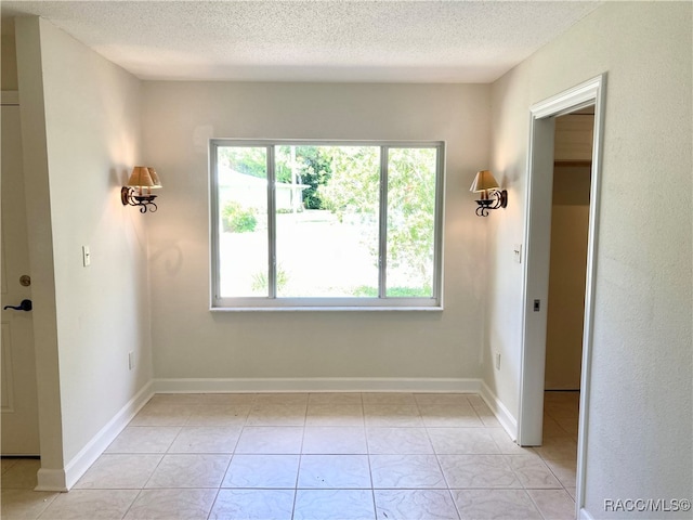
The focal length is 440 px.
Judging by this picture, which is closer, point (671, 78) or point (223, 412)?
point (671, 78)

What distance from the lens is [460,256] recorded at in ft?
11.4

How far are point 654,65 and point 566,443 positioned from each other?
2.28 metres

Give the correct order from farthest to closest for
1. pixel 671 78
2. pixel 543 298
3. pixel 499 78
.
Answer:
1. pixel 499 78
2. pixel 543 298
3. pixel 671 78

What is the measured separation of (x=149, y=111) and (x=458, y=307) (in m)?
2.83

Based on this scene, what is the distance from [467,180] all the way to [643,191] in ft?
5.90

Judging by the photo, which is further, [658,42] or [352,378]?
[352,378]

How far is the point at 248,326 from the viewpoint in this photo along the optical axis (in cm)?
351

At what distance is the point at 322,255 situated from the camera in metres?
3.55

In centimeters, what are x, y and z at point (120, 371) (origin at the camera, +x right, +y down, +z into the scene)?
(-154, 76, 300)

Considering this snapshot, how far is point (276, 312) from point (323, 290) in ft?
1.35

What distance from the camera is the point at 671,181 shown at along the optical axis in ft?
5.01

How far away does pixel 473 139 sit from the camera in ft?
11.1

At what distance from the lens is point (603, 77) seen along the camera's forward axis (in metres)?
1.90

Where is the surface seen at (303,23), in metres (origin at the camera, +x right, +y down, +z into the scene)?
(-0.21, -1.18, 2.20)

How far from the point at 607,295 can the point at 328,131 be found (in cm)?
225

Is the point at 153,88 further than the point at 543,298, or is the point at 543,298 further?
the point at 153,88

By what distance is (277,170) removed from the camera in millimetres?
3480

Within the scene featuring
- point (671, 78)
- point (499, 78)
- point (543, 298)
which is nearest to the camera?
point (671, 78)

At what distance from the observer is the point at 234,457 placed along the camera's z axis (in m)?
2.63

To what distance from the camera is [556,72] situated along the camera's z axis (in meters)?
2.35

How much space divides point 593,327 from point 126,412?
2.95 metres

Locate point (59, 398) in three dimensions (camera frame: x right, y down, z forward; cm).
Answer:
(-149, 72, 228)
